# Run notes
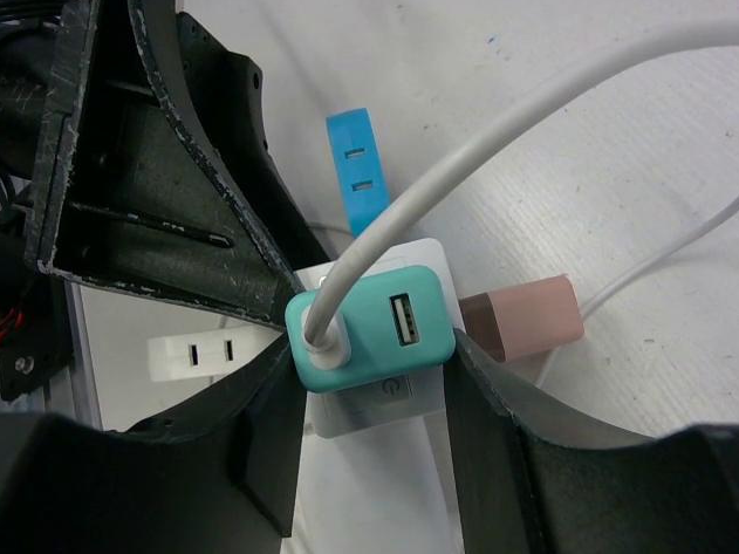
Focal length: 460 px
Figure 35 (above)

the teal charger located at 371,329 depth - 11.9 cm
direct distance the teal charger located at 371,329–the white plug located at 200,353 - 7.0 cm
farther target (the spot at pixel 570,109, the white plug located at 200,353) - the spot at pixel 570,109
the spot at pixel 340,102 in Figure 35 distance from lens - 30.6 cm
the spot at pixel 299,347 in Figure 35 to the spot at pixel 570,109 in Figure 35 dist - 19.6 cm
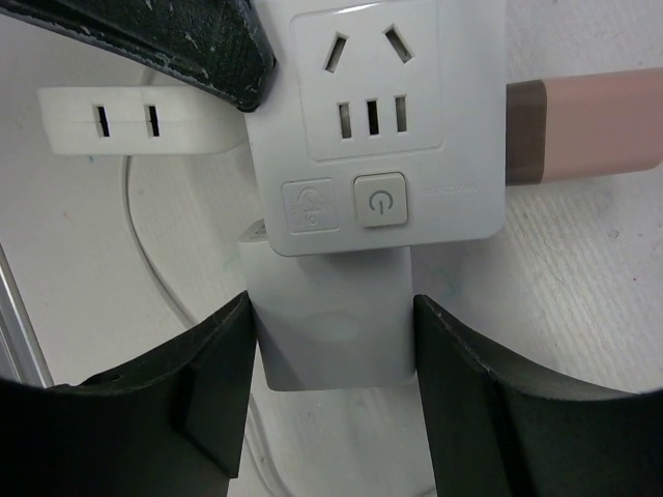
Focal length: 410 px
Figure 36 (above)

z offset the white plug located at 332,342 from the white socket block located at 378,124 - 4.5 cm
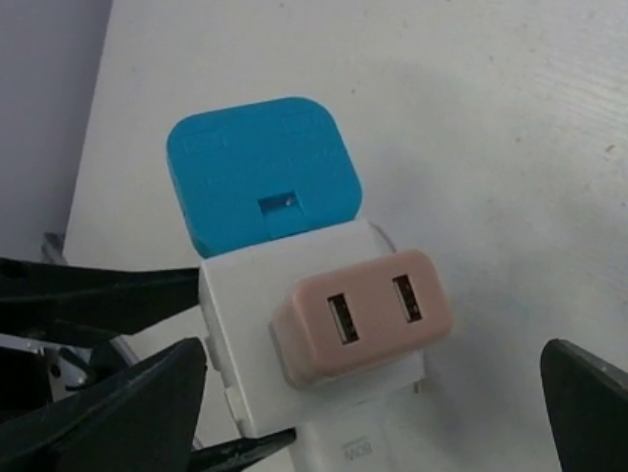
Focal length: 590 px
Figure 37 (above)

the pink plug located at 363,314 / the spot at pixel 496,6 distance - 20.2 cm
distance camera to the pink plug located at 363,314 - 15.1 cm
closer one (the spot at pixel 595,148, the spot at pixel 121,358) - the spot at pixel 595,148
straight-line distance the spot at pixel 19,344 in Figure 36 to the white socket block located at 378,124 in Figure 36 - 26.1 cm
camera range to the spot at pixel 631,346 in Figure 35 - 18.8 cm
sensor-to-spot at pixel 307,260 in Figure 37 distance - 19.6 cm
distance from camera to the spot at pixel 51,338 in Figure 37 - 23.2 cm
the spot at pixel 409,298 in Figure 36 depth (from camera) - 13.0 cm
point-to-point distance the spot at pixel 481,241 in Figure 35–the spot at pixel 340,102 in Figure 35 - 14.4 cm
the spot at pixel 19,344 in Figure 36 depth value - 23.8 cm
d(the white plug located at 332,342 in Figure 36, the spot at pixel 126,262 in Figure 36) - 13.6 cm
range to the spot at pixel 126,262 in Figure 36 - 21.1 cm
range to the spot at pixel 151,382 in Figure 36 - 7.0 cm
